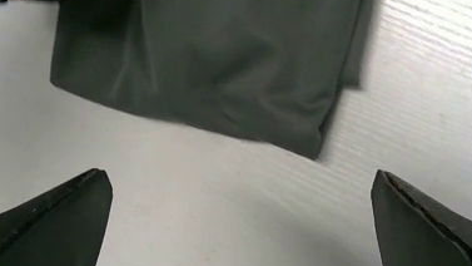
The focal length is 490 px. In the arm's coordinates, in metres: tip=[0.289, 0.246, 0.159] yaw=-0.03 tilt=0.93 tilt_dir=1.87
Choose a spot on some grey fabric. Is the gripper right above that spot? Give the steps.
Grey fabric: at (233, 39)
Where the gripper would land: (350, 151)
Gap right in the picture ≈ -0.070 m
Gap up in the picture ≈ 0.066 m
Picture right, in the arm's axes = (cos(yaw), sin(yaw)) = (cos(-0.03), sin(-0.03)) = (1.000, -0.030)
Picture up, in the arm's axes = (-sin(yaw), cos(yaw)) = (0.030, 1.000)
Move = gap right × picture right + gap up × picture up = -0.070 × (1.000, -0.030) + 0.066 × (0.030, 1.000) = (-0.068, 0.068) m
Goal = tip + move = (0.289, 0.246) + (-0.068, 0.068) = (0.221, 0.314) m
Distance to move = √((-0.068)² + 0.068²) = 0.096 m
Lined up (within 0.02 m)? 0.096 ≥ 0.02, so no
